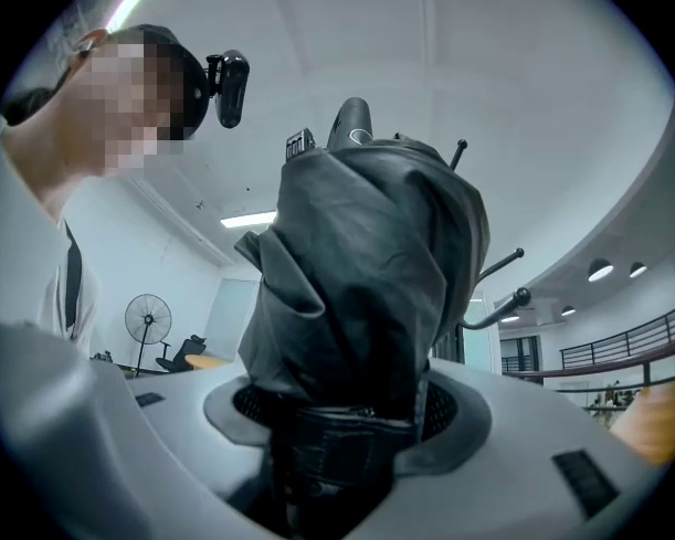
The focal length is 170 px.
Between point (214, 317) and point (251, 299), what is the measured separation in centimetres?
106.1

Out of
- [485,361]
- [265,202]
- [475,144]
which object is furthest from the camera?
[265,202]

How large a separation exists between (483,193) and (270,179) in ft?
11.705

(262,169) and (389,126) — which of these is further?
(262,169)

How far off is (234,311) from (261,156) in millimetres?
2984

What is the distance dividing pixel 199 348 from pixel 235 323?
971 millimetres

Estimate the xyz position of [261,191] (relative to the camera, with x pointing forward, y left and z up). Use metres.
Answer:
(2.805, 1.436, 1.466)

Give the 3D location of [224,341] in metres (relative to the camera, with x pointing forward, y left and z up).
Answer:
(2.883, 2.283, -1.461)

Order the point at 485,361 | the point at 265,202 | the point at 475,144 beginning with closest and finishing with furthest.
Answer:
the point at 475,144, the point at 485,361, the point at 265,202

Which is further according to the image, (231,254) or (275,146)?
(231,254)

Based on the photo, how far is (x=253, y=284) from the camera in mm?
3347

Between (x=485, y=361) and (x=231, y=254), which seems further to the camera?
(x=231, y=254)

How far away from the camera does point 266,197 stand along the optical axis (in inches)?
114.56

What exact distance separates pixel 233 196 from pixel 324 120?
2.319 metres

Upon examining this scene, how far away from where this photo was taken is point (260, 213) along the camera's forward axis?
2.271 m

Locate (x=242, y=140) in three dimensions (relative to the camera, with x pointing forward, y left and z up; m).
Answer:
(1.954, 1.458, 1.956)

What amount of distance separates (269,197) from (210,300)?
9.014 ft

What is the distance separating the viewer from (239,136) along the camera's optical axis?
1884 mm

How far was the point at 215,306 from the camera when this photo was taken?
10.855ft

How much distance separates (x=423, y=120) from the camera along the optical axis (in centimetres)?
149.3

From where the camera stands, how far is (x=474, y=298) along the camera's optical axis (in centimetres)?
243.7

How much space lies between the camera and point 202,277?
3.299 metres

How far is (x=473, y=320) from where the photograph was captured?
239.8 centimetres
